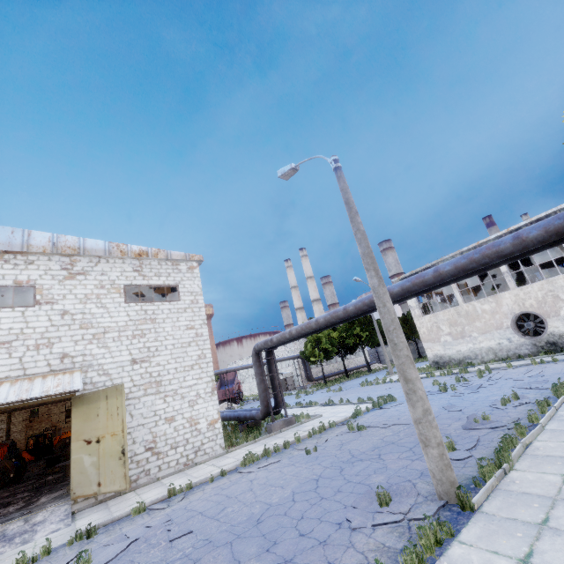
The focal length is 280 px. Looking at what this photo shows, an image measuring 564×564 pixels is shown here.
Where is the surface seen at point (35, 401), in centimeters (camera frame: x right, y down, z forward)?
(-1009, 489, 1155)

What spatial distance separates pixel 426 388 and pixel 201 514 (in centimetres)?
1712

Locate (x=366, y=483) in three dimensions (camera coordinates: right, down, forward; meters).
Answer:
(2.25, 5.38, 7.54)

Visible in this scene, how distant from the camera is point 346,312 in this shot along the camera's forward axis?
12.0 meters

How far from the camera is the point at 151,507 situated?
361 inches

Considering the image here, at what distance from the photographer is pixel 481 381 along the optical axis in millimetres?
17672

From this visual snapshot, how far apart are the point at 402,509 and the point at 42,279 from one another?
16.3 metres

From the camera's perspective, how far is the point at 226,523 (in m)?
7.16

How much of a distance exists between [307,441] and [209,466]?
4.60m

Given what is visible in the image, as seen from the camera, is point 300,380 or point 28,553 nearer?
point 28,553

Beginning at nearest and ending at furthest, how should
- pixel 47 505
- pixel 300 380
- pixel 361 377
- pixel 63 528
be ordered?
pixel 63 528 < pixel 47 505 < pixel 361 377 < pixel 300 380

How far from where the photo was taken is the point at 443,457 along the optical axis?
596 cm

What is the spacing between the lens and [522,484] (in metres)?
5.84

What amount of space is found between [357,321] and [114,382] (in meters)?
43.1

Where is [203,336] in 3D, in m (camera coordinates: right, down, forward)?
(-4.61, 3.17, 16.50)

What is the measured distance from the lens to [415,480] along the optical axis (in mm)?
7047

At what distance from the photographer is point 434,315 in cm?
2792

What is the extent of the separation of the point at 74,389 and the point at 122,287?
5507 millimetres

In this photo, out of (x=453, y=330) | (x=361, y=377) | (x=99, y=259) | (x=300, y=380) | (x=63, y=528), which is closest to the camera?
(x=63, y=528)

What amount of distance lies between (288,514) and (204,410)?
930cm

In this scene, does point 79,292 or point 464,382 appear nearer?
point 79,292

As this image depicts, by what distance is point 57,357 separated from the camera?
40.9ft

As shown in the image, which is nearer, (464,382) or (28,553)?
(28,553)
